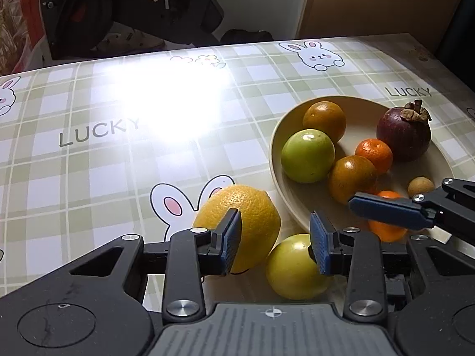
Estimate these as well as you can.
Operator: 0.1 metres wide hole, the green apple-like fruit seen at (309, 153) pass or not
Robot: Yes.
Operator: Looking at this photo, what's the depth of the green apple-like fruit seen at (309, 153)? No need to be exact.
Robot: ~0.25 metres.
